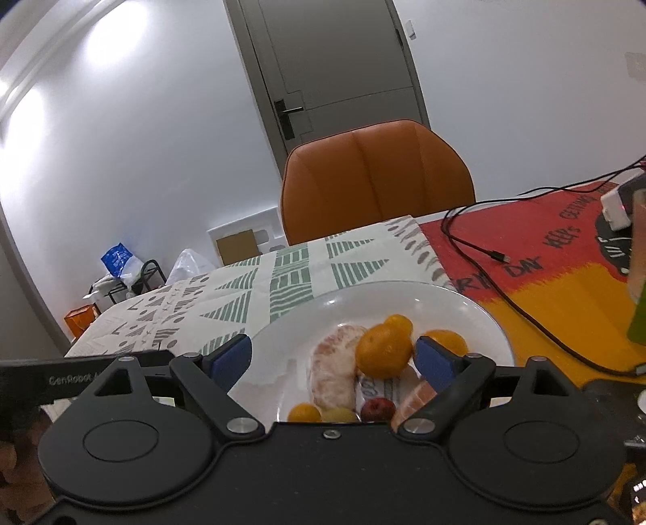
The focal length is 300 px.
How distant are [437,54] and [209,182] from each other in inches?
52.66

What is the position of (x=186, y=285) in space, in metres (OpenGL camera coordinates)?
(-0.259, -0.033, -0.490)

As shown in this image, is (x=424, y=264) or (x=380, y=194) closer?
(x=424, y=264)

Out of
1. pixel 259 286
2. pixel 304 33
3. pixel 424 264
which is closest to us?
pixel 424 264

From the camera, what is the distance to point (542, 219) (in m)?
0.35

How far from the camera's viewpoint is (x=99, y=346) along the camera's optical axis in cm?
37.9

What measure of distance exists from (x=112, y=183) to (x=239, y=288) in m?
1.74

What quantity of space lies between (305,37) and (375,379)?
1.63 m

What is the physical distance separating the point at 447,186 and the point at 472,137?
23.94 inches

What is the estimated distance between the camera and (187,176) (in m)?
1.52

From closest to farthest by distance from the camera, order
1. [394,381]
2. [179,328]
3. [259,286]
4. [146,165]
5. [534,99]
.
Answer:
[394,381]
[179,328]
[259,286]
[534,99]
[146,165]

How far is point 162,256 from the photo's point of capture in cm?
171.0

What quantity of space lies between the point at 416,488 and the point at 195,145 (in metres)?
1.75

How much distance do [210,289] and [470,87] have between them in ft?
3.60

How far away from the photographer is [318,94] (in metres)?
1.37

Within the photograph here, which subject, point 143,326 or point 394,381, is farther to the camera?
point 143,326

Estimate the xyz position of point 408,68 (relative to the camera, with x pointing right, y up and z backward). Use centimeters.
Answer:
(40.5, 105.3, -130.8)

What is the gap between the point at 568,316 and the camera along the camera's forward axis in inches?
7.87

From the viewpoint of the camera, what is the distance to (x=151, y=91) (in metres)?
1.27

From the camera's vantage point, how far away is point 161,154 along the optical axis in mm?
1442

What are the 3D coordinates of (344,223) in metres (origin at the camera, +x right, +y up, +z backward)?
(0.028, 0.101, -0.687)

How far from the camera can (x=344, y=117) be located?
1.43 m

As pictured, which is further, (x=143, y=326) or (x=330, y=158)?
(x=330, y=158)
